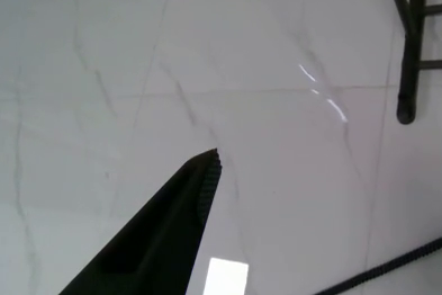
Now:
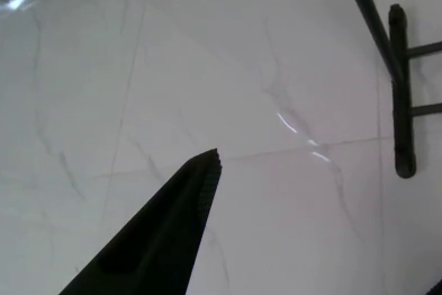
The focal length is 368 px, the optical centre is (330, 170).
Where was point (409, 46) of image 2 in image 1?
[427, 4]
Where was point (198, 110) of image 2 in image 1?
[225, 45]
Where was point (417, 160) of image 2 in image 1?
[417, 108]
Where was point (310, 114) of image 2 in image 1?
[328, 58]
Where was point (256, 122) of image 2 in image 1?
[278, 60]
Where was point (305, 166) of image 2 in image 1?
[317, 104]
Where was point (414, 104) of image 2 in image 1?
[422, 58]
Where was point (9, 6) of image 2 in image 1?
out of view
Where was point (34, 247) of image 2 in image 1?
[70, 153]
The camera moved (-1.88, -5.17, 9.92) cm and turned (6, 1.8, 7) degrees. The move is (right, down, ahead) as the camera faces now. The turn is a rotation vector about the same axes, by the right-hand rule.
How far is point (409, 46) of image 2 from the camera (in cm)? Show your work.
Same point in image 1: (427, 4)
Lens distortion: small
Without the rotation = (427, 4) rotated by (-6, -1.8, -7) degrees = (393, 40)
Shift in x = 393 - 409 = -16 px
Pixels from centre = 393 - 330 = 63 px
Depth = (focal length * move right - pixels from centre * move ahead) / shift = (368 * (-1.88) - 63 * 9.92) / (-16) = (-691.84 - 624.96) / (-16) = -1316.8 / (-16) = 82.3 cm
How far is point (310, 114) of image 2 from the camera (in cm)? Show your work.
Same point in image 1: (328, 58)
Lens distortion: small
Without the rotation = (328, 58) rotated by (-6, -1.8, -7) degrees = (306, 100)
Shift in y = 100 - 114 = -14 px
Pixels from centre = 100 - 170 = -70 px
Depth = (focal length * move down - pixels from centre * move ahead) / shift = (368 * (-5.17) - (-70) * 9.92) / (-14) = (-1902.56 - (-694.4)) / (-14) = -1208.16 / (-14) = 86.3 cm
